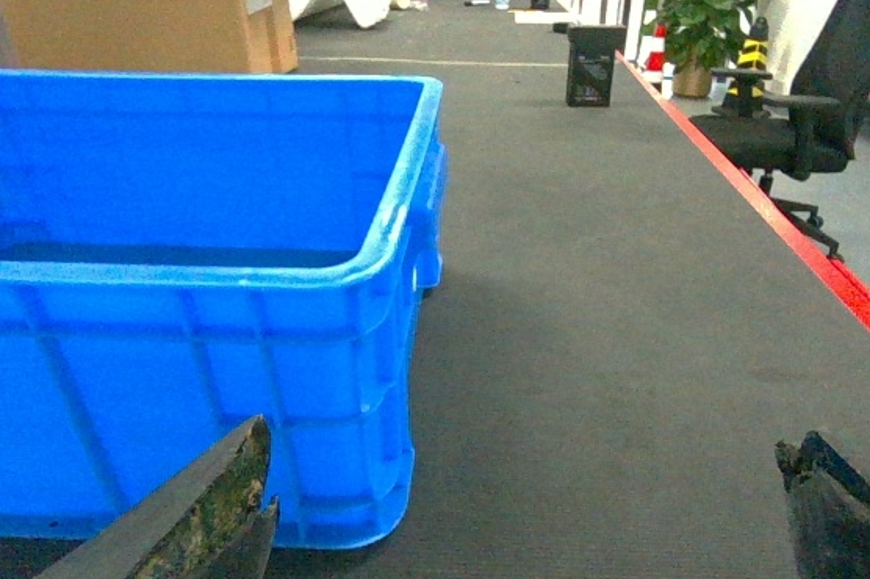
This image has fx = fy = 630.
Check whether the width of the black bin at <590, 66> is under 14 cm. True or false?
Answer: True.
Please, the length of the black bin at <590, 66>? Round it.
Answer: I make the black bin at <590, 66> about 13 cm.
